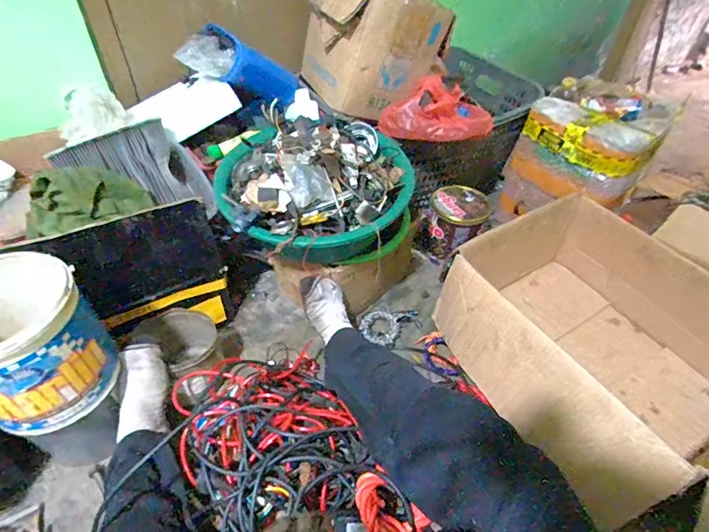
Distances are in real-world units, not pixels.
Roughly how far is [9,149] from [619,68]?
2250 millimetres

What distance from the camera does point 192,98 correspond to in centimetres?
91.6

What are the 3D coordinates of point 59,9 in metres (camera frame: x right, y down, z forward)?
(-0.536, -0.466, 0.776)

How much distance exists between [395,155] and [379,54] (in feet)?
0.777

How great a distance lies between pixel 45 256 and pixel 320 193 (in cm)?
40.9

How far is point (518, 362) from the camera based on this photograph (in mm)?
730

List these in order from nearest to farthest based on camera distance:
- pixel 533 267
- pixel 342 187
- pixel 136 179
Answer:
pixel 342 187, pixel 136 179, pixel 533 267

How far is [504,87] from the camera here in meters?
1.210

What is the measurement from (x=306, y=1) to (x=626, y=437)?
1.091 meters

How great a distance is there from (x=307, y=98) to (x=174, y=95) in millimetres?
285

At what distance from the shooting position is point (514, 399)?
749 mm

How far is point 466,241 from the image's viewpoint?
1.007 meters

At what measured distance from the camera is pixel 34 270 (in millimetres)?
608

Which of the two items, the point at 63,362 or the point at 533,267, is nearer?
the point at 63,362

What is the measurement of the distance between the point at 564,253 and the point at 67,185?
3.367 ft

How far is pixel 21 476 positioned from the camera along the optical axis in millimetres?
708

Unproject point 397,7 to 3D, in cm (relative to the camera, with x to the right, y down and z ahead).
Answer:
(8.7, -52.0, 85.7)

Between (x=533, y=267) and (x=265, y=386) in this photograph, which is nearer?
(x=265, y=386)

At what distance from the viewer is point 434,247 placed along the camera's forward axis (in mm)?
1076

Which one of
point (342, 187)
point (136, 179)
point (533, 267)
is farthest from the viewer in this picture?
point (533, 267)

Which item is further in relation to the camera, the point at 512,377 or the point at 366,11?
the point at 366,11

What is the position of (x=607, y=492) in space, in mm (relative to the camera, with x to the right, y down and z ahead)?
(388, 348, 656)

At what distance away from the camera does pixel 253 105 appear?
35.93 inches
